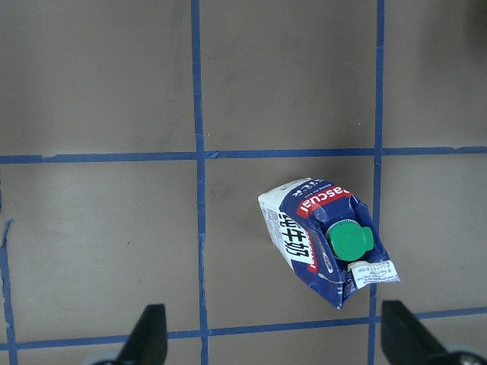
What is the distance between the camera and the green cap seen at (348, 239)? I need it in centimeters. 28.5 cm.
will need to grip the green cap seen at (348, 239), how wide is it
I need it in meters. 0.034 m.
